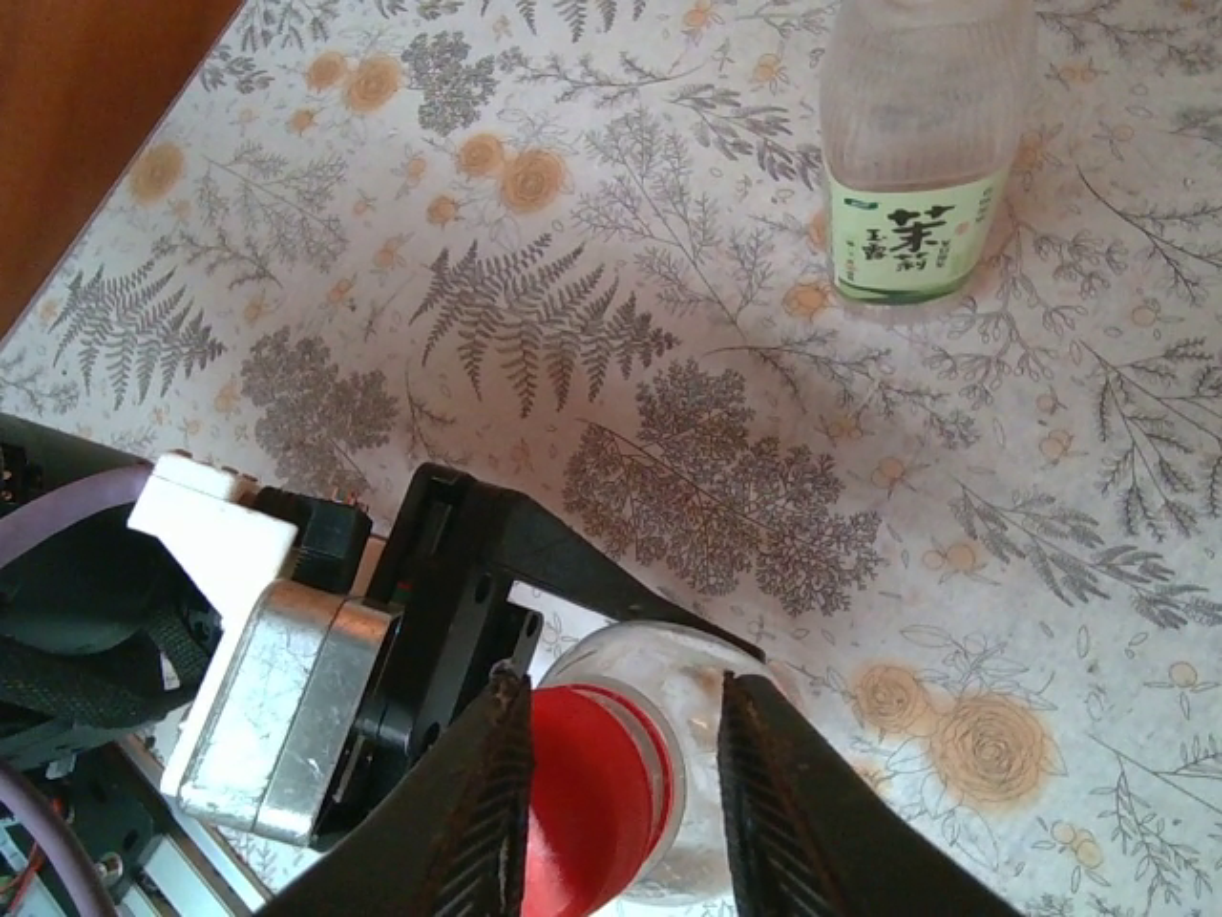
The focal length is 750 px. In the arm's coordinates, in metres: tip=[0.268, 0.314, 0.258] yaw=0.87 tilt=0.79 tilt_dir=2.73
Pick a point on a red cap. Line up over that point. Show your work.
Red cap: at (600, 803)
Going straight down, the gripper lands at: (697, 703)
Offset right in the image ≈ -0.007 m
Offset up in the image ≈ -0.012 m
Image right, in the arm's axes = (cos(yaw), sin(yaw)) = (cos(0.87), sin(0.87)) = (0.645, 0.764)
Image up, in the arm's axes = (-sin(yaw), cos(yaw)) = (-0.764, 0.645)
Move = offset right × image right + offset up × image up = -0.007 × (0.645, 0.764) + (-0.012) × (-0.764, 0.645) = (0.005, -0.013) m
Goal = tip + move = (0.268, 0.314) + (0.005, -0.013) = (0.273, 0.301) m
Length of the move = √(0.005² + (-0.013)²) = 0.014 m
Lined up already (within 0.02 m)? 0.014 < 0.02, so yes
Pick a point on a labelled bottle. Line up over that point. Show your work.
Labelled bottle: at (927, 81)
Going straight down, the gripper lands at: (697, 703)
Offset right in the image ≈ 0.065 m
Offset up in the image ≈ 0.163 m
Image right, in the arm's axes = (cos(yaw), sin(yaw)) = (cos(0.87), sin(0.87)) = (0.645, 0.764)
Image up, in the arm's axes = (-sin(yaw), cos(yaw)) = (-0.764, 0.645)
Move = offset right × image right + offset up × image up = 0.065 × (0.645, 0.764) + 0.163 × (-0.764, 0.645) = (-0.083, 0.155) m
Goal = tip + move = (0.268, 0.314) + (-0.083, 0.155) = (0.185, 0.469) m
Length of the move = √((-0.083)² + 0.155²) = 0.176 m
Lined up already (within 0.02 m)? 0.176 ≥ 0.02, so no
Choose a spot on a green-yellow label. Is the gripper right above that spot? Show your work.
Green-yellow label: at (902, 247)
Going straight down, the gripper lands at: (697, 703)
Offset right in the image ≈ 0.061 m
Offset up in the image ≈ 0.155 m
Image right, in the arm's axes = (cos(yaw), sin(yaw)) = (cos(0.87), sin(0.87)) = (0.645, 0.764)
Image up, in the arm's axes = (-sin(yaw), cos(yaw)) = (-0.764, 0.645)
Move = offset right × image right + offset up × image up = 0.061 × (0.645, 0.764) + 0.155 × (-0.764, 0.645) = (-0.079, 0.147) m
Goal = tip + move = (0.268, 0.314) + (-0.079, 0.147) = (0.189, 0.461) m
Length of the move = √((-0.079)² + 0.147²) = 0.167 m
Lined up (within 0.02 m)? 0.167 ≥ 0.02, so no
